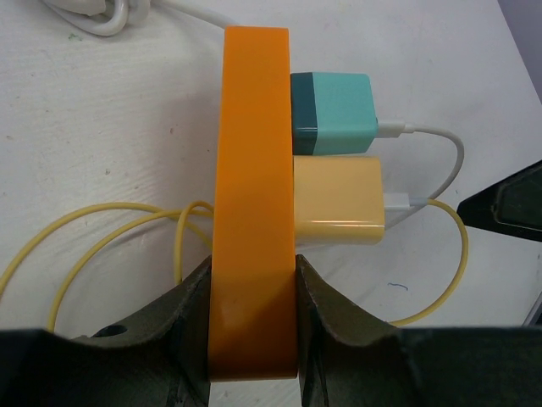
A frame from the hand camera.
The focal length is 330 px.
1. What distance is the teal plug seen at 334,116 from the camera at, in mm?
169 millimeters
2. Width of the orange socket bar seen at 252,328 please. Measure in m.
0.030 meters
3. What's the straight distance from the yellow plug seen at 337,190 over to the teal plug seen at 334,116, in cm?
4.2 centimeters
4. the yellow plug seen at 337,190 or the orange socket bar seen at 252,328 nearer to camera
The orange socket bar
